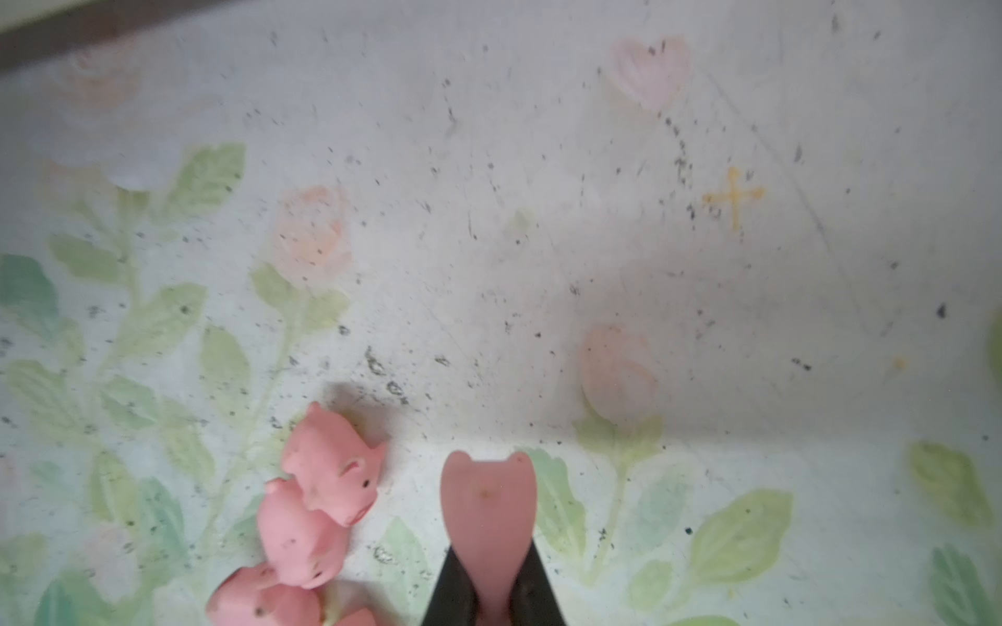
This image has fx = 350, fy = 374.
Width-wise, the pink pig at column 335, row 466 comes in at 4.1 cm.
The distance between the camera and the pink pig at column 335, row 466 comes out to 14.2 cm.
